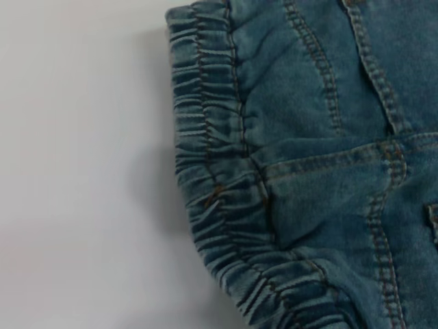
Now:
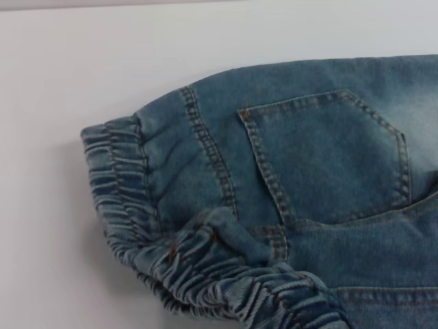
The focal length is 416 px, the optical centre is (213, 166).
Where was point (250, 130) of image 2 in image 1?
[353, 17]
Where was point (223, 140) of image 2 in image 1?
[321, 29]
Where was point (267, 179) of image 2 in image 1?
[371, 73]
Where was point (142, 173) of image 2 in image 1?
[230, 65]
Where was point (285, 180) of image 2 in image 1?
[393, 76]
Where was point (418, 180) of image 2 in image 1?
out of view
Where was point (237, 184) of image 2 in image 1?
[339, 76]
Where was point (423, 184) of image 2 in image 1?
out of view
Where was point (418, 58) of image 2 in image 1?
out of view
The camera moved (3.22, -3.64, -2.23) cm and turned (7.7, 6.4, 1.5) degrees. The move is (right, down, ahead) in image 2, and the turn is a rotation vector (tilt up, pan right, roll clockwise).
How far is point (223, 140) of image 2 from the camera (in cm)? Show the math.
In image 1: (321, 29)
Lens distortion: small
Corrected for the turn = (321, 29) rotated by (-7.7, -6.4, -1.5) degrees = (267, 89)
Disparity in y = 89 - 140 = -51 px
Pixels from centre = 89 - 166 = -77 px
Depth = (focal length · move down - pixels from centre · move ahead) / disparity = (416 · (-3.64) - (-77) · (-2.23)) / (-51) = (-1514.24 - 171.71) / (-51) = -1685.95 / (-51) = 33.1 cm
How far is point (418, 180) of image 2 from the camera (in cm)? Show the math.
In image 1: out of view, so can't triangulate
Depth ≈ 34.8 cm
